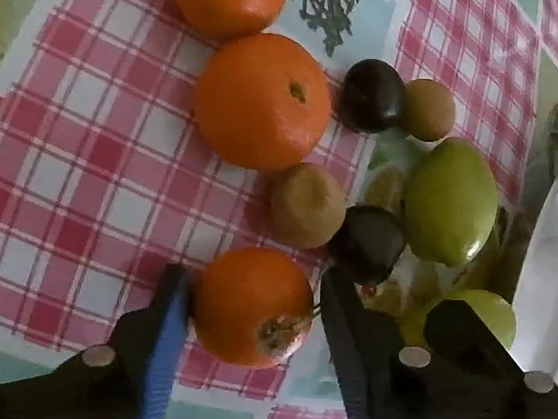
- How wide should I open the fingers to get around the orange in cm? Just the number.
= 3.4
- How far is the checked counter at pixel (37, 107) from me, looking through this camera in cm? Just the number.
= 11.0
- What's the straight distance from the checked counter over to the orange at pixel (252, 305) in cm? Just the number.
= 8.1
